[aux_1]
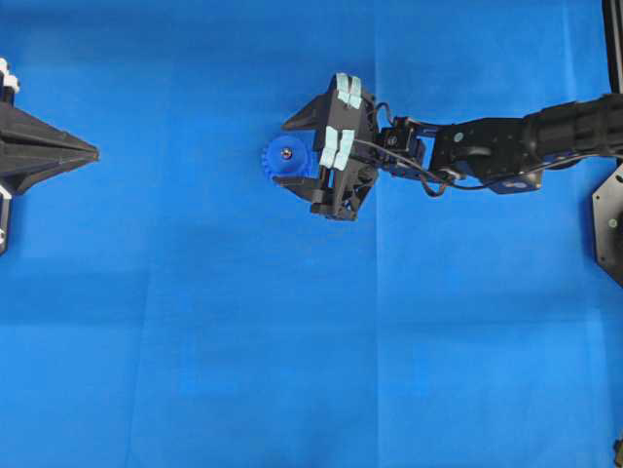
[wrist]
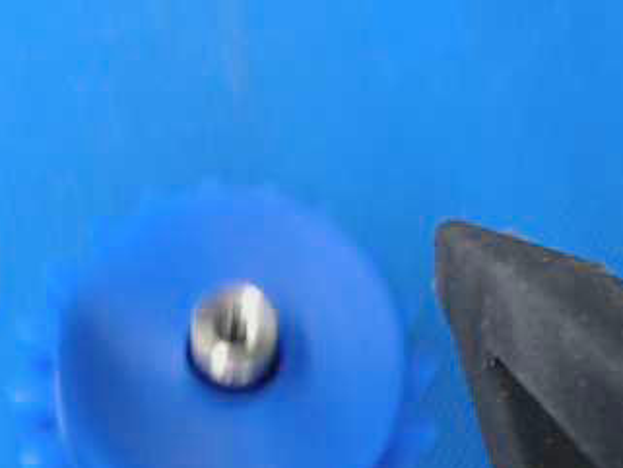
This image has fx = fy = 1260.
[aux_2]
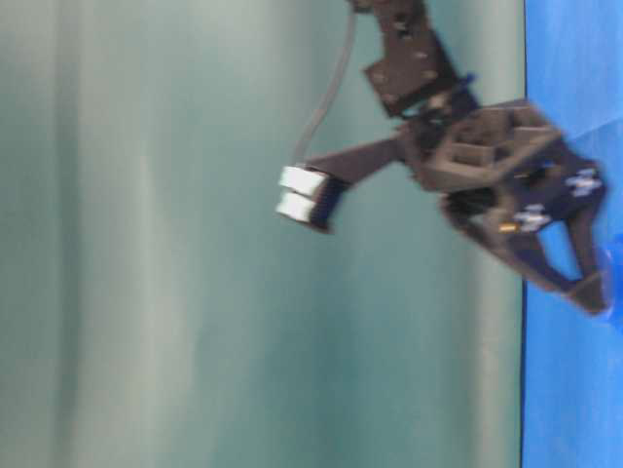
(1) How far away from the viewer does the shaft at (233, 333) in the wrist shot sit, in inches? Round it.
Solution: 7in
